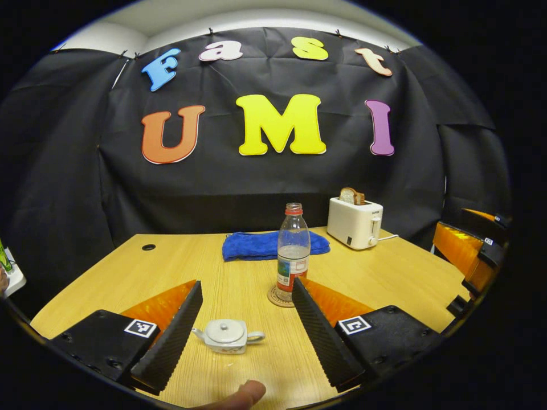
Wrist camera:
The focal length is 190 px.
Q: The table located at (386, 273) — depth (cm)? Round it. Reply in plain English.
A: Relative to the camera, the table located at (386, 273) sits at a depth of 39 cm.
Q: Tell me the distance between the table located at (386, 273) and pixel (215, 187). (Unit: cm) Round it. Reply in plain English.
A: The distance separating the table located at (386, 273) and pixel (215, 187) is roughly 66 cm.
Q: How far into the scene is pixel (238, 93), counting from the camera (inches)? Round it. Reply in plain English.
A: The z-distance from the camera to pixel (238, 93) is 24 in.
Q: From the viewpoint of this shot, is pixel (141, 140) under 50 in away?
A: yes
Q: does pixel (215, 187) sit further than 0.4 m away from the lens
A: yes
